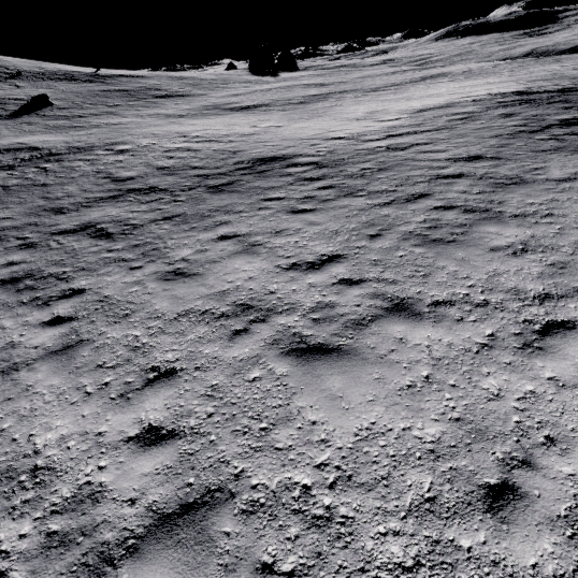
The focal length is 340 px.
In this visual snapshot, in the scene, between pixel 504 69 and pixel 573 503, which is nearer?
pixel 573 503

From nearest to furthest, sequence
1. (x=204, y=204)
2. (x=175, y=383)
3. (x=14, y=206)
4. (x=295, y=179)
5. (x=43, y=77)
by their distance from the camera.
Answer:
(x=175, y=383)
(x=204, y=204)
(x=295, y=179)
(x=14, y=206)
(x=43, y=77)

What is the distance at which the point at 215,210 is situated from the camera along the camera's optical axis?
11173 millimetres

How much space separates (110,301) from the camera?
7471mm

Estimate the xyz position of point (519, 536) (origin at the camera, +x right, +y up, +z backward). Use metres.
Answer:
(2.03, -2.18, -2.92)

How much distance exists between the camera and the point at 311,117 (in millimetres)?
24699

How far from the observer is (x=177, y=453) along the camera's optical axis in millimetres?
4211

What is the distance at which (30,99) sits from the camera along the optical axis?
38019 millimetres

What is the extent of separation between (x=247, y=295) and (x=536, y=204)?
24.6 ft

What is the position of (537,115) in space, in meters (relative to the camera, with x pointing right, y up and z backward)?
(12.32, 8.59, -16.17)

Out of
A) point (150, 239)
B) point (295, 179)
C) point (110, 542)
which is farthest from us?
point (295, 179)

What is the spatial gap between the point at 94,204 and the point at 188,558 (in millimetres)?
13116

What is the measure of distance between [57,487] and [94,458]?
1.37 feet

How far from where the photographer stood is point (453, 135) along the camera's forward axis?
14.9 metres

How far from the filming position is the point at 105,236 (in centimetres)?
1052

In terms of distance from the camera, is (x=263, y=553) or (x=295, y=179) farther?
(x=295, y=179)

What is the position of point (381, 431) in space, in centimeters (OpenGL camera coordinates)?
(109, -166, -397)

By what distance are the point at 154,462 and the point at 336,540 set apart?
228 cm

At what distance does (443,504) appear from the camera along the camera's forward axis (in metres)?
3.24

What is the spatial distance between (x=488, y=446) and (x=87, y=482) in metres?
4.51

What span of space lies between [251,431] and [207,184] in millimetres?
11358

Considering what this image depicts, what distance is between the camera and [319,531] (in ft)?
10.7

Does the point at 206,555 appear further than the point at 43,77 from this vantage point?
No
